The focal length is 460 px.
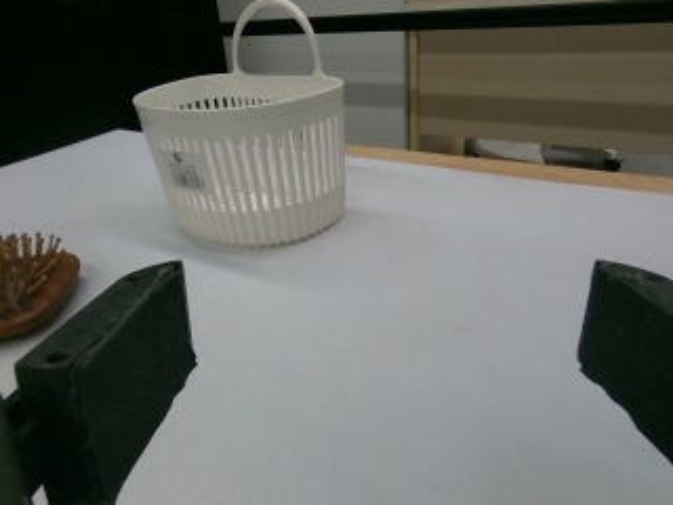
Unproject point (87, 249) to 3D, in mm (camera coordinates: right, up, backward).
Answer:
(-191, 2, -352)

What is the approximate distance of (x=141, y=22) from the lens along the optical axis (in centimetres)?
145.8

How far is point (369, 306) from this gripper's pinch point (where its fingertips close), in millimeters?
149

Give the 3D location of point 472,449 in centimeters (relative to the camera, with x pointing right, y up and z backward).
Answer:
(5.2, -7.6, -17.4)

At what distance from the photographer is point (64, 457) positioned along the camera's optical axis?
61mm

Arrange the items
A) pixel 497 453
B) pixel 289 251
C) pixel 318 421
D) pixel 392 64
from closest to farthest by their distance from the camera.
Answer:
pixel 497 453 → pixel 318 421 → pixel 289 251 → pixel 392 64

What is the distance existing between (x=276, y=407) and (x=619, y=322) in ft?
0.50

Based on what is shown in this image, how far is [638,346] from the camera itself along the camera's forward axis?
0.08 m

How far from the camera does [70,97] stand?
1.40 meters

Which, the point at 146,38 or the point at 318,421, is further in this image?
the point at 146,38

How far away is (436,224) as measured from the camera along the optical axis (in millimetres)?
339

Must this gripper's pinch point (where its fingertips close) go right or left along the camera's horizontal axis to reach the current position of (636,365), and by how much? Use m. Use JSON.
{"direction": "right", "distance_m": 0.044}

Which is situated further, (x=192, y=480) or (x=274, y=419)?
(x=274, y=419)

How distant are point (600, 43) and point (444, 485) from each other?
1.35 meters

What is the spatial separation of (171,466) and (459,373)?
0.420 feet

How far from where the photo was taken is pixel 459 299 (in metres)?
0.26

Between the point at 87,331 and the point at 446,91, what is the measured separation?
4.950 feet

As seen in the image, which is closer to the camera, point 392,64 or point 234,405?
point 234,405

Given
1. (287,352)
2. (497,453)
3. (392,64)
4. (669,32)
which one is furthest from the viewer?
(392,64)

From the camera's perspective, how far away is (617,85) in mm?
1194

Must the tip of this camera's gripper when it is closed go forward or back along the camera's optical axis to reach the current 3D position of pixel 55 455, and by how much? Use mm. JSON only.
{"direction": "back", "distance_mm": 51}

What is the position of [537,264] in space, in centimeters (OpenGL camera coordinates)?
(12.5, -0.7, -28.1)

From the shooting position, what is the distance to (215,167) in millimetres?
295

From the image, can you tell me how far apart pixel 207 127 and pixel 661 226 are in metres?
0.31

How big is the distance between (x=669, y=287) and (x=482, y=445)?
0.12 m

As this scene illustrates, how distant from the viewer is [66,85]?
138.6cm

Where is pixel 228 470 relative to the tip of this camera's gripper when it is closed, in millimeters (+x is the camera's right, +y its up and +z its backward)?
(-52, -78, -64)
